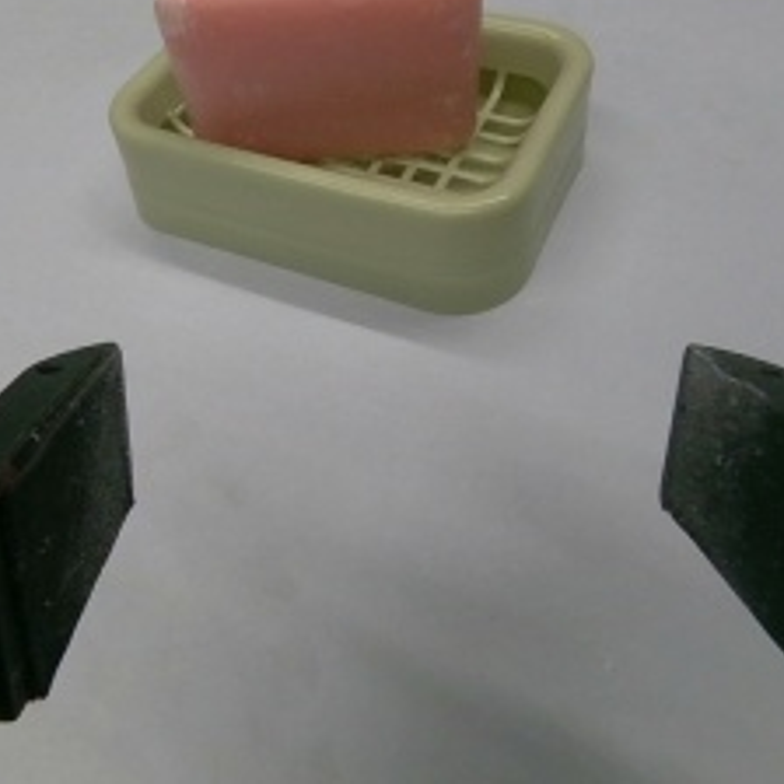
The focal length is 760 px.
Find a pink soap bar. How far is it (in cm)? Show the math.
Location: (323, 33)
Opposite edges: (169, 52), (477, 52)
Span in the image = 477 − 169 = 308 px
Physical span ≈ 7.4 cm
Distance = focal length × physical span / span in the image = 760 × 7.4 / 308 = 18.3 cm
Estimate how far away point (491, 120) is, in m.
0.217
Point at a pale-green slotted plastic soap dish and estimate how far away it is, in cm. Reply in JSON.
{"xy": [414, 229], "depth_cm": 17.9}
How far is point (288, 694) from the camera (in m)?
0.146
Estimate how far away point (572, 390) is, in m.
0.178
